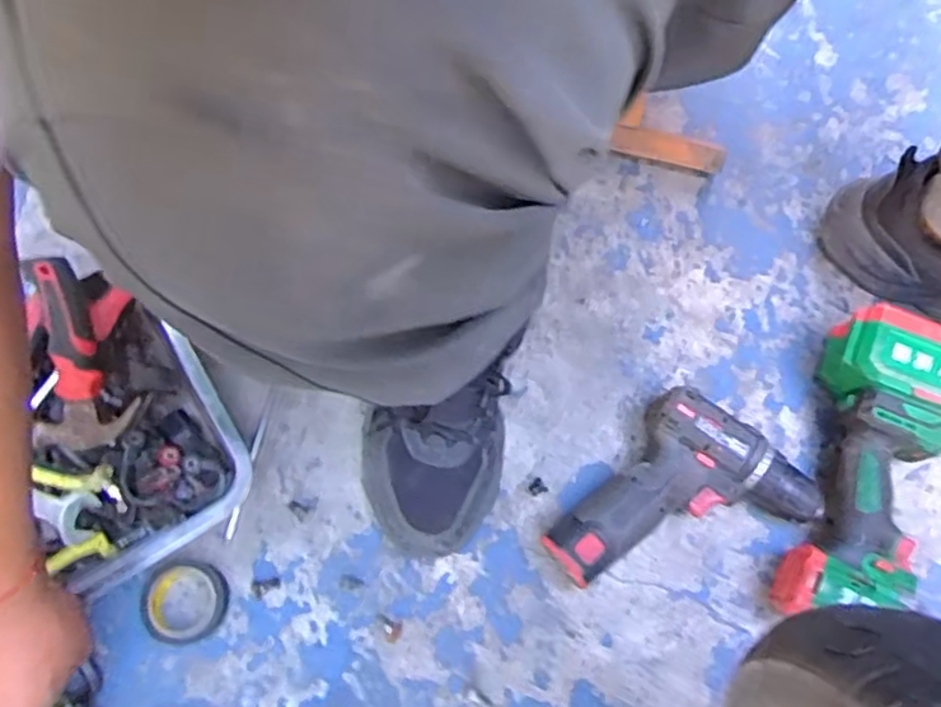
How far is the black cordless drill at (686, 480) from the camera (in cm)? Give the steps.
Endpoints: (547, 551), (808, 477)
True span ≈ 21.8 cm
Span in the image = √((808 - 547)² + (551 - 477)²) = 271 px
Focal length ≈ 750 px
Depth = focal length · true span / span in the image = 750 · 21.8 / 271 = 60.3 cm
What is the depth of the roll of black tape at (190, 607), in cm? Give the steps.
Endpoints: (141, 601), (229, 601)
True span ≈ 6.9 cm
Span in the image = 229 - 141 = 88 px
Depth = focal length · true span / span in the image = 750 · 6.9 / 88 = 58.8 cm
